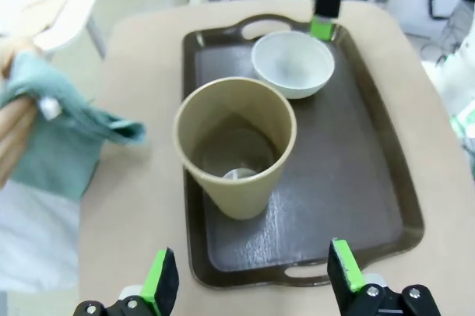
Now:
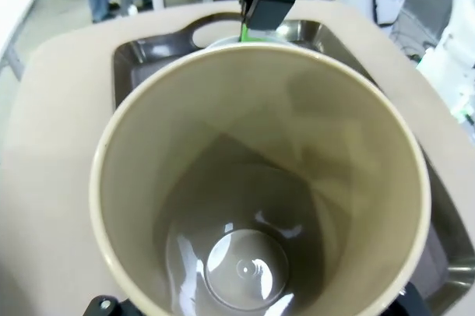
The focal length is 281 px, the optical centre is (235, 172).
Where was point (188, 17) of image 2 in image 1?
[241, 11]
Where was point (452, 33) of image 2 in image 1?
[468, 42]
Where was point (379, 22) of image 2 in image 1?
[434, 15]
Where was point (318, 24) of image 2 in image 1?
[342, 27]
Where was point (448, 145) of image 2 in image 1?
[431, 138]
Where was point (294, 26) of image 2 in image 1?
hidden
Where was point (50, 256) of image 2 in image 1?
[130, 171]
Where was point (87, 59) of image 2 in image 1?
[162, 40]
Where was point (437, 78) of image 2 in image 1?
[453, 80]
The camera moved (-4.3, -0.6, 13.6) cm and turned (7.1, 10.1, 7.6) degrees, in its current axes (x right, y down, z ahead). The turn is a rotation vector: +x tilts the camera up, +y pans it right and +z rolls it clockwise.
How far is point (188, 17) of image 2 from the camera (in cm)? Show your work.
In image 1: (241, 11)
Lens distortion: too large to triangulate
Depth by eye ≈ 39.8 cm
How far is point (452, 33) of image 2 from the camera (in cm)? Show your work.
In image 1: (468, 42)
Lens distortion: too large to triangulate
Depth by eye ≈ 39.0 cm
